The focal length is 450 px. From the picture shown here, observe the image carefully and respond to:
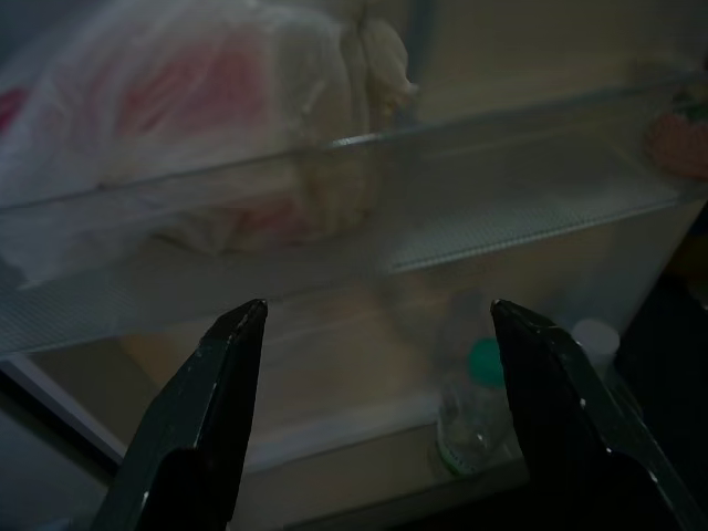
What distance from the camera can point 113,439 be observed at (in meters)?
0.296

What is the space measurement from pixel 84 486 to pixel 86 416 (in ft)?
0.253

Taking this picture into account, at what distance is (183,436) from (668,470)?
0.069 metres

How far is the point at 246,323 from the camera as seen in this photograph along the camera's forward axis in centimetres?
9.2

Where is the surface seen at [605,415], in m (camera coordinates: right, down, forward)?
(0.037, 0.023, 0.067)

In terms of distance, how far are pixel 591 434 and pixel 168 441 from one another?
62 millimetres

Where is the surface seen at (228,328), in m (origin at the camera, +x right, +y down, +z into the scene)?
(-0.026, 0.012, 0.088)

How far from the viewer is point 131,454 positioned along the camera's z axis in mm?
64

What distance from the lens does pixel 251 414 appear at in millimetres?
94

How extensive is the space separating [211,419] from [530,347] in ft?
0.196

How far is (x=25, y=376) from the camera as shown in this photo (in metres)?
0.226

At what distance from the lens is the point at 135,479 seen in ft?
0.200

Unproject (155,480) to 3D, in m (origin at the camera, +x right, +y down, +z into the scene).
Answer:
(-0.028, 0.029, 0.060)

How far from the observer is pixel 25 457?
10.73 inches

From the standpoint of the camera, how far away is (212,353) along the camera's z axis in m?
0.080

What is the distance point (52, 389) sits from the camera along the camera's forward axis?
9.58 inches

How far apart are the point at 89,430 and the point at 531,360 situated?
29.6cm
